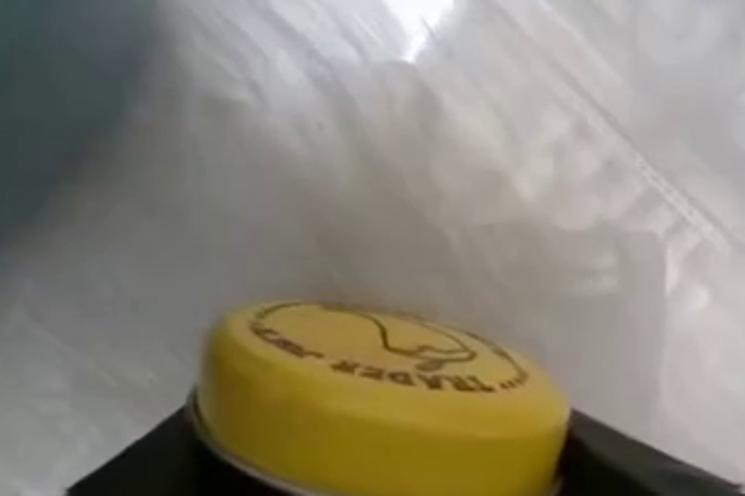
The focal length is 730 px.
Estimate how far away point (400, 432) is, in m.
0.077
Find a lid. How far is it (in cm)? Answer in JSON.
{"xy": [378, 407], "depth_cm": 7.8}
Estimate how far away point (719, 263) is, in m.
0.118
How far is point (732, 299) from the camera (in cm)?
11.9
